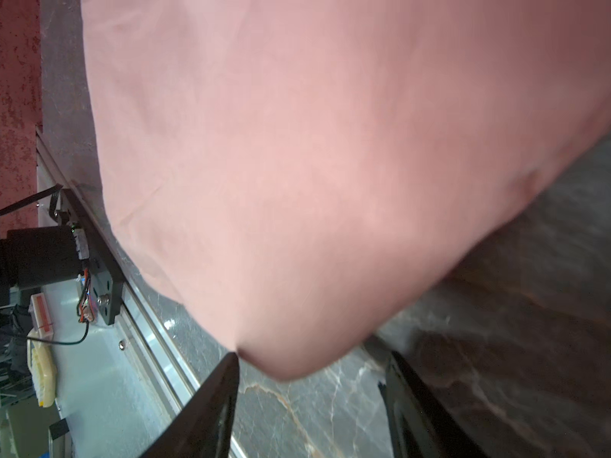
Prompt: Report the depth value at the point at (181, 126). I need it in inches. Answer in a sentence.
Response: Looking through the camera, the point at (181, 126) is about 3.7 in away.

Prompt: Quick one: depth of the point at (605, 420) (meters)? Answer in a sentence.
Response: The depth of the point at (605, 420) is 0.068 m.

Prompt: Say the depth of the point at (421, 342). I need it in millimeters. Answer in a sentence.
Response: The z-distance from the camera to the point at (421, 342) is 95 mm.

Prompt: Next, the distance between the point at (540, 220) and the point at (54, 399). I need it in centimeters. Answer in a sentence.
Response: A string stretched from the point at (540, 220) to the point at (54, 399) would measure 91.5 cm.

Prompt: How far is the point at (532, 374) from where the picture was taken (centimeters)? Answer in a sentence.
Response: Relative to the camera, the point at (532, 374) sits at a depth of 7.6 cm.

